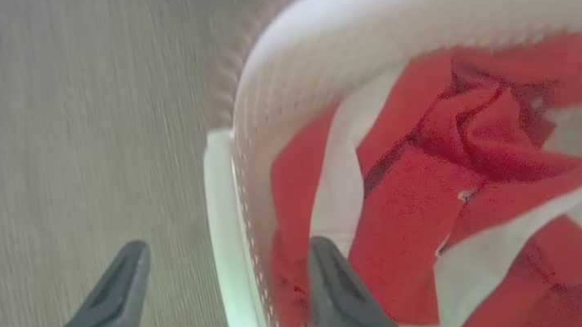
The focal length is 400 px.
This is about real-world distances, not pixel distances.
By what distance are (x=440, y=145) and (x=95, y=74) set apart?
0.24m

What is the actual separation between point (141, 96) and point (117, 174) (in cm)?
6.0

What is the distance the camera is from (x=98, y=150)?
0.28m

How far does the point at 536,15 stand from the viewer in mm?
254

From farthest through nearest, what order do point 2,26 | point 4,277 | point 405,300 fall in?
1. point 2,26
2. point 4,277
3. point 405,300

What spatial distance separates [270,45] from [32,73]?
8.08 inches

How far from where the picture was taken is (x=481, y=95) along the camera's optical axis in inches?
10.23

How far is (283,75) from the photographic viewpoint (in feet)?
0.74

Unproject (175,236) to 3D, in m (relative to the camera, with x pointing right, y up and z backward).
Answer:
(-0.084, -0.053, -0.278)

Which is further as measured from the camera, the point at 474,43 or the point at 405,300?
the point at 474,43

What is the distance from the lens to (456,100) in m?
0.25

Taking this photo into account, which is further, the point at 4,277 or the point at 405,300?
the point at 4,277

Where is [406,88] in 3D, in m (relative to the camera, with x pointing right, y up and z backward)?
(0.069, 0.045, -0.257)

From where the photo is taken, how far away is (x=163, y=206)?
279 mm

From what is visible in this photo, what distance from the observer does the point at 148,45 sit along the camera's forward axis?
29.4cm

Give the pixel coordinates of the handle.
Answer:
(235,286)

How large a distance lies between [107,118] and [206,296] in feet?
0.49

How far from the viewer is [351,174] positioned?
0.24 meters
